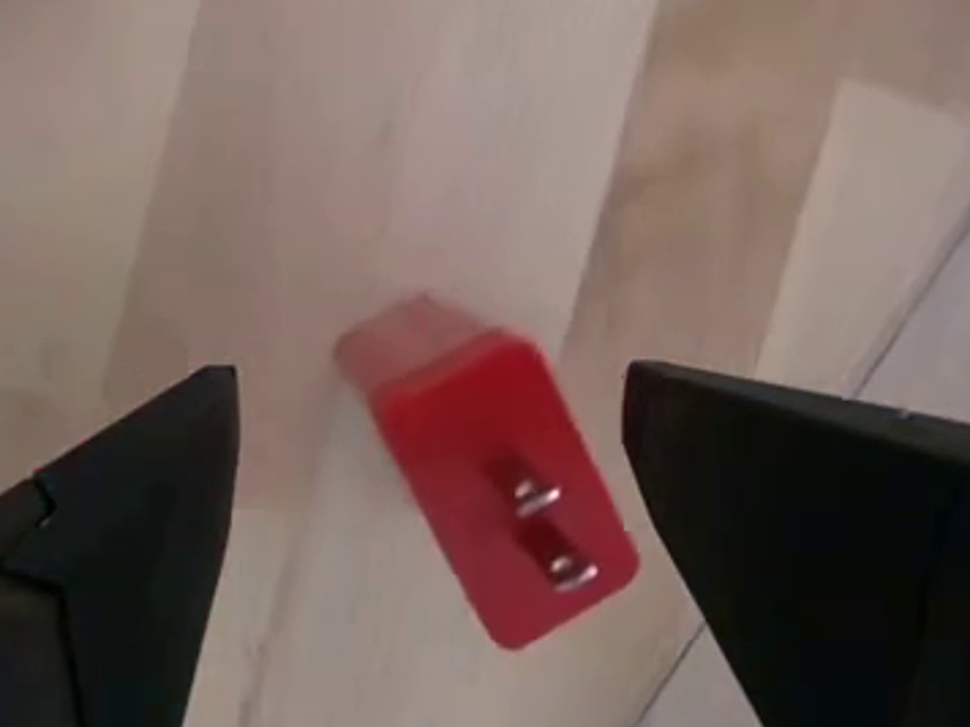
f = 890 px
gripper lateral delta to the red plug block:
Right by 0.7 cm
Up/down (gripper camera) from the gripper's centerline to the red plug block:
Down
